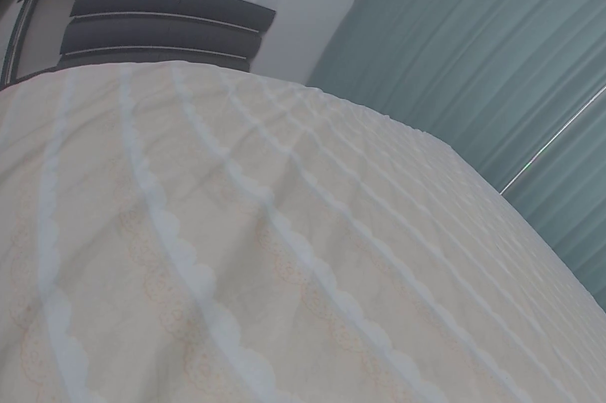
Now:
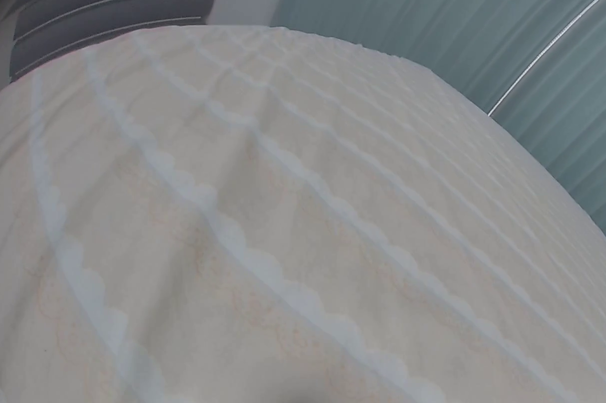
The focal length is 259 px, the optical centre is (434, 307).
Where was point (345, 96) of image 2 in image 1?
[366, 172]
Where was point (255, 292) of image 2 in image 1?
[244, 402]
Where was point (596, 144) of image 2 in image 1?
[601, 226]
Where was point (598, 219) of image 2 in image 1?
[601, 298]
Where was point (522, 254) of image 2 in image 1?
[527, 352]
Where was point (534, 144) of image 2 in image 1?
[542, 224]
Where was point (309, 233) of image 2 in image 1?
[309, 335]
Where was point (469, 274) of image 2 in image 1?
[472, 381]
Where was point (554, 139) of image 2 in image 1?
[561, 220]
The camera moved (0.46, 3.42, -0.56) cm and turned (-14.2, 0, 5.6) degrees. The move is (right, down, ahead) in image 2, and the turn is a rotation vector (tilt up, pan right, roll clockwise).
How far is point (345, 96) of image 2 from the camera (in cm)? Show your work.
In image 1: (366, 172)
Lens distortion: too large to triangulate
Depth by eye: about 27.9 cm
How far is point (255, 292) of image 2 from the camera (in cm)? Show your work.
In image 1: (244, 402)
Lens distortion: too large to triangulate
Depth by eye: about 11.3 cm
